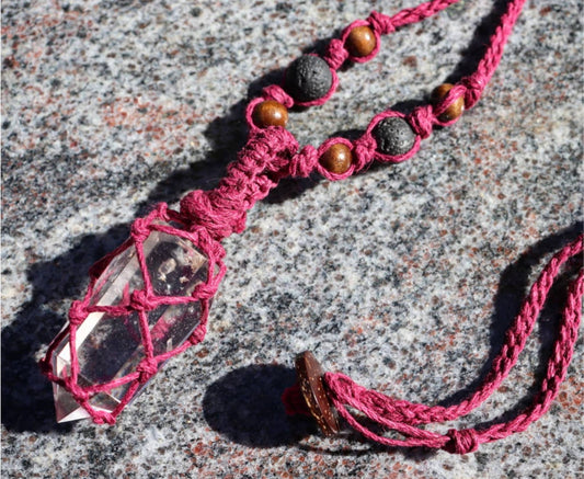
Q: Work out how far the black lava bead seen at (308, 78) is from the camera's viewpoint. (in cm) Answer in a sentence.
A: That's 18.5 cm.
